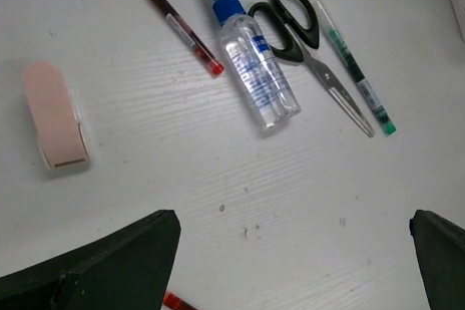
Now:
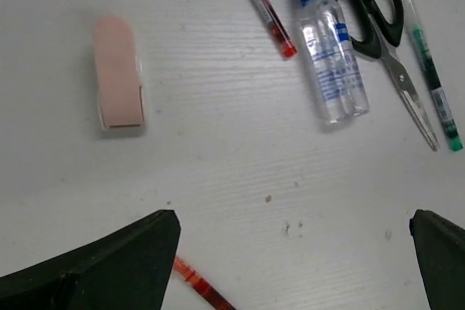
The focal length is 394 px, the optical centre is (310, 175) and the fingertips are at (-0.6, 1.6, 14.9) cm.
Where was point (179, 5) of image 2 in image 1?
[105, 43]
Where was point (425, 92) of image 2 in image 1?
[351, 85]
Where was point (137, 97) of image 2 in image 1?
[77, 133]
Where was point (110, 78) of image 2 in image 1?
[46, 120]
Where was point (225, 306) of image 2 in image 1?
out of view
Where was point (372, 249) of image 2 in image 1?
[330, 238]
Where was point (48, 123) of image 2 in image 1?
out of view
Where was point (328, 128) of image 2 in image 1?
[266, 133]
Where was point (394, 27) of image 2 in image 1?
[311, 32]
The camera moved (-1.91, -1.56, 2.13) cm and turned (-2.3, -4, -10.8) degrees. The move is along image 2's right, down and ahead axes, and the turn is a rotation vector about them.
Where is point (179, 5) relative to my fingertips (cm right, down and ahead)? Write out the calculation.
Same point in image 1: (105, 43)
Lens distortion: small, but the shift is too small to rely on once the turn is undone
Depth ≈ 27.0 cm
Right of the camera ≈ -9.1 cm
Down from the camera ≈ -11.8 cm
From the fingertips = (right, down, depth) − fingertips = (-9.1, -11.8, 27.0) − (-0.6, 1.6, 14.9) = (-8.5, -13.4, 12.1) cm
Is that point where the fingertips would close? no
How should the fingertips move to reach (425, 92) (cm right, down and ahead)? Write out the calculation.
Same point in image 1: (351, 85)
Lens distortion: small
With the camera's turn undone = (351, 85) rotated by (2.3, 4, 10.8) degrees = (398, 79)
Shift in x = 398 − 425 = -27 px
Pixels from centre = 398 − 310 = 88 px
Depth = (focal length × move right − pixels from centre × move ahead) ÷ shift = (394 × (-1.91) − 88 × 2.13) ÷ (-27) = (-752.54 − 187.44) ÷ (-27) = -939.98 ÷ (-27) = 34.8 cm
Right of the camera = (x − centre x) × depth ÷ focal length = (425 − 310) × 34.8 ÷ 394 = 10.2 cm
Down from the camera = (y − centre y) × depth ÷ focal length = (92 − 175) × 34.8 ÷ 394 = -7.3 cm
From the fingertips = (right, down, depth) − fingertips = (10.2, -7.3, 34.8) − (-0.6, 1.6, 14.9) = (10.8, -8.9, 19.9) cm
Is that point where the fingertips would close? no
